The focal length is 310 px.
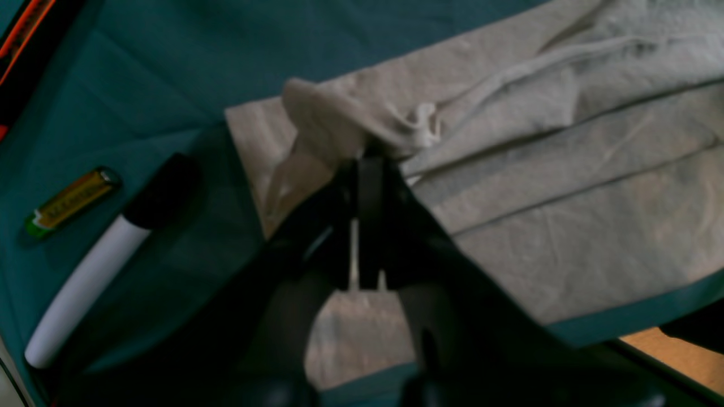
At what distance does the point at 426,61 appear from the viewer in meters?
0.166

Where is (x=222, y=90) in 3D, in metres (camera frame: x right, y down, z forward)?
(-0.078, -0.062, 0.163)

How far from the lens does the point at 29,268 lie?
16.2 centimetres

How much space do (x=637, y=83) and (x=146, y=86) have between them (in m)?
0.267

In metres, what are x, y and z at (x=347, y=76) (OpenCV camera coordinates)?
(-0.011, -0.070, 0.165)

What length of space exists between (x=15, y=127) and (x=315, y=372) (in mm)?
208

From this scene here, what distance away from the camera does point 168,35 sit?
160 millimetres

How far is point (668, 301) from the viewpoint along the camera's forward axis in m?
0.182

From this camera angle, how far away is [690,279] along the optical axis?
7.18 inches

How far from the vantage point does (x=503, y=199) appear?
0.172 m

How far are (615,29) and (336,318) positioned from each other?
0.731 ft

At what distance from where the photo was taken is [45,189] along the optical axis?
0.527ft

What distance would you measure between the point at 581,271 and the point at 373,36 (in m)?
0.178

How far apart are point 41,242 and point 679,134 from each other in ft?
1.190

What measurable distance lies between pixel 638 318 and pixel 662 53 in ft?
0.503

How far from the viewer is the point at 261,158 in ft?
0.527

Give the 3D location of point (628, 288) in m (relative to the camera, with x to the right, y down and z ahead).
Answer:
(0.154, 0.048, 0.180)

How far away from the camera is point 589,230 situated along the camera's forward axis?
0.177 m
